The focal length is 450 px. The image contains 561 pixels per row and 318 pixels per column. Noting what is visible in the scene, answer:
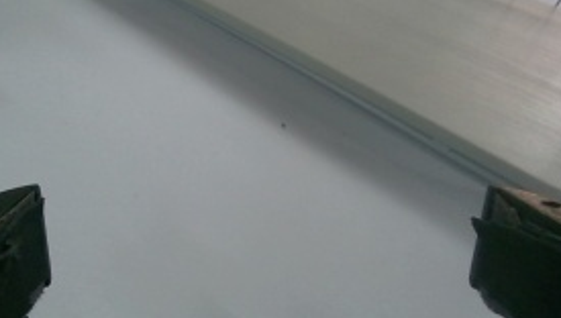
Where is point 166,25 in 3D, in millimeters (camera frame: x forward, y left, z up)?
(303, 80, 93)

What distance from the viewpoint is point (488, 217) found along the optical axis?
0.302ft

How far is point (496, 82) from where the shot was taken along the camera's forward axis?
0.260 meters

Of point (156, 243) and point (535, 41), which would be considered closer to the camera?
point (156, 243)

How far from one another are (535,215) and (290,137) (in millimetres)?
165

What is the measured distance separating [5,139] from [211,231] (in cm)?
12.8

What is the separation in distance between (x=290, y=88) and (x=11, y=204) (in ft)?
0.682

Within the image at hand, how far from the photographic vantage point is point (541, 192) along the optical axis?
0.217 meters

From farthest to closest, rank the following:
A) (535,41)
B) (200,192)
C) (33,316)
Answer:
(535,41) > (200,192) > (33,316)

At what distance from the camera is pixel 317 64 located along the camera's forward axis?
0.263 m

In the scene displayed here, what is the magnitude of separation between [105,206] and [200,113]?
7.7cm

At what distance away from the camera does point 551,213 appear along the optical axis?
8.4cm

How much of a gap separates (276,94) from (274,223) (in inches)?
3.49

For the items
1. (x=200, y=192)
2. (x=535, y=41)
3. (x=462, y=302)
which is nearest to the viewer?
(x=462, y=302)

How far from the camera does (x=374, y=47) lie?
0.900 ft

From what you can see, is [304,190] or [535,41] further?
[535,41]

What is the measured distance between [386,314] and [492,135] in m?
0.107

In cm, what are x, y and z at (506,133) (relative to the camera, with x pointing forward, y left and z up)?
(23.4, -10.9, 1.2)

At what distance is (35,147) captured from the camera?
0.222m

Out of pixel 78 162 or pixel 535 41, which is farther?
pixel 535 41

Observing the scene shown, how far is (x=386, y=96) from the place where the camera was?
0.246 metres

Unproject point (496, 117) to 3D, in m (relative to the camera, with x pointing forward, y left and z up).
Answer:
(0.242, -0.108, 0.021)

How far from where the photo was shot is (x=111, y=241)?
191mm
